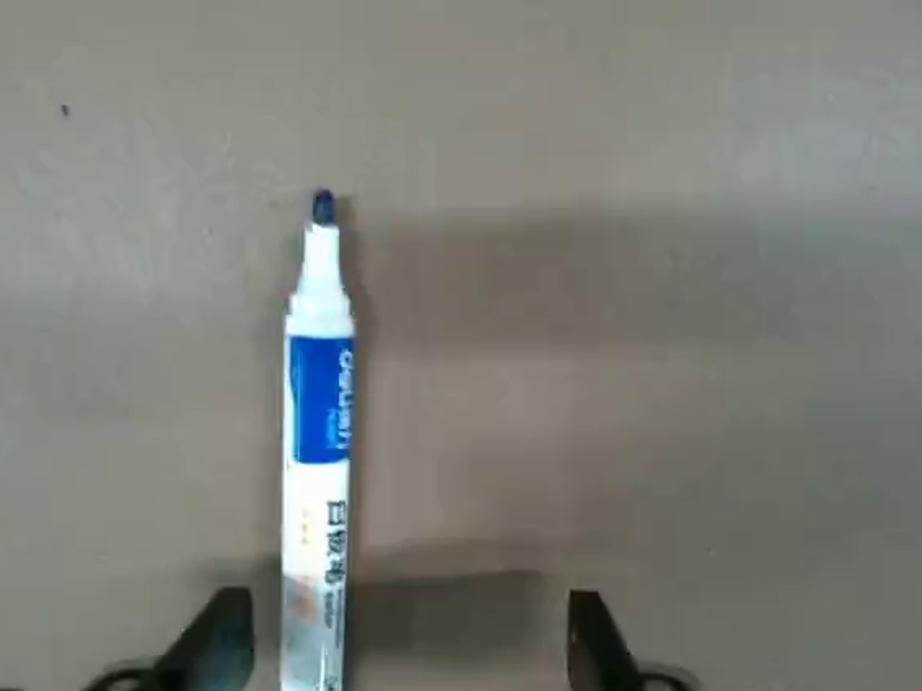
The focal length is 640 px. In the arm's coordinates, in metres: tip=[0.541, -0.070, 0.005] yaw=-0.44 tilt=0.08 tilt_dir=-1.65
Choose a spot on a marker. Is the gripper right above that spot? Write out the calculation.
Marker: at (318, 493)
Spot straight below the gripper: (414, 593)
Error right in the image ≈ -0.021 m
Error up in the image ≈ 0.032 m
Image right, in the arm's axes = (cos(yaw), sin(yaw)) = (cos(-0.44), sin(-0.44)) = (0.905, -0.426)
Image up, in the arm's axes = (-sin(yaw), cos(yaw)) = (0.426, 0.905)
Move = error right × image right + error up × image up = -0.021 × (0.905, -0.426) + 0.032 × (0.426, 0.905) = (-0.005, 0.038) m
Goal = tip + move = (0.541, -0.070) + (-0.005, 0.038) = (0.536, -0.032) m
Distance to move = √((-0.005)² + 0.038²) = 0.038 m
Lined up (within 0.02 m)? 0.038 ≥ 0.02, so no
